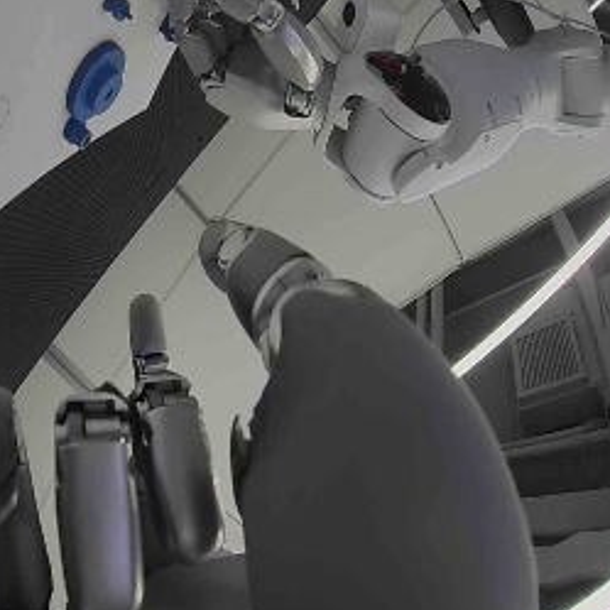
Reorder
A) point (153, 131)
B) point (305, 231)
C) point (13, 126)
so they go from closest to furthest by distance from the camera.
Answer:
point (13, 126)
point (153, 131)
point (305, 231)

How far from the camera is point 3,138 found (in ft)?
0.52

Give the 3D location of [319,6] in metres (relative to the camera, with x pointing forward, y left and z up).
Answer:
(1.169, -0.101, 0.962)

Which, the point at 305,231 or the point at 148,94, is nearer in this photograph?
the point at 148,94

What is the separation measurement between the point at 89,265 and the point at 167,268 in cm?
55.8

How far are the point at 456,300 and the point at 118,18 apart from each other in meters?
3.83

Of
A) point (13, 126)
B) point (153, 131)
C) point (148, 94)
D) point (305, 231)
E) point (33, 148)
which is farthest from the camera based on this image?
point (305, 231)

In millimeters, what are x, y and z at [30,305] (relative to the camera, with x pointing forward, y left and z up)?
(418, 442, 16)

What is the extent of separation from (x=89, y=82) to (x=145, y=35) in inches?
3.54

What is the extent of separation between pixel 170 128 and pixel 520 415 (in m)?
2.72

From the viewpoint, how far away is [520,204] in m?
1.50

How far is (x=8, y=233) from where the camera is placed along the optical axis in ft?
0.80

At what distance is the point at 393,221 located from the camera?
152.2 cm

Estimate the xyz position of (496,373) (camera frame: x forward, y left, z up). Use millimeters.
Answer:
(2534, -1601, -397)

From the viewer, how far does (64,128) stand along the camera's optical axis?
0.751 ft

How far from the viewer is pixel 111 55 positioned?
21.4cm

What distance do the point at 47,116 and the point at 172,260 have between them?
1.08m

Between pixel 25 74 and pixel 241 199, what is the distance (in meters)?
1.31

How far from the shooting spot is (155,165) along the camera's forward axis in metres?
0.67

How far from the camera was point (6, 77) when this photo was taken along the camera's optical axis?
0.13 m

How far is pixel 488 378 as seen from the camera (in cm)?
253.7

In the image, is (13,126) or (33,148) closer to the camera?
(13,126)

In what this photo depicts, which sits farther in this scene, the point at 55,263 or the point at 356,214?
the point at 356,214
